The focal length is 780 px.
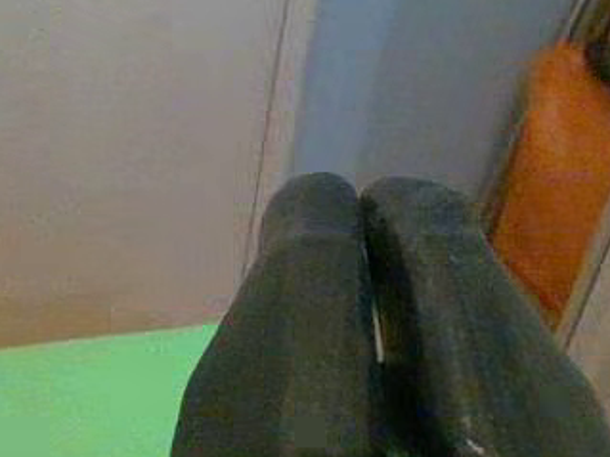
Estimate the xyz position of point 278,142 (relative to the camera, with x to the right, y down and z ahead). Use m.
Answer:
(-0.033, -0.107, 0.957)

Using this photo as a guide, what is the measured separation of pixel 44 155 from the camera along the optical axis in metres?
0.855

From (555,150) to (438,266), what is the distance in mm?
927

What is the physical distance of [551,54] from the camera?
3.139 feet

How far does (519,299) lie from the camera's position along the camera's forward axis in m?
0.073

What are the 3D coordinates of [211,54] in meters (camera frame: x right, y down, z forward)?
(-0.106, -0.197, 0.868)

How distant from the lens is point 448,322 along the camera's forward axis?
68 mm

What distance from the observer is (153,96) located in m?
0.868

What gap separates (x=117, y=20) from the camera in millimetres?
804

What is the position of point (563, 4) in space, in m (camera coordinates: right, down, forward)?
(0.348, -0.301, 1.021)

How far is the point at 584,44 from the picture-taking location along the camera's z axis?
0.969 m

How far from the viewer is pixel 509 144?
108.6 centimetres

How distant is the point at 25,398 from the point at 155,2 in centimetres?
49.3

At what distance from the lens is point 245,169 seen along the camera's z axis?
0.970 metres
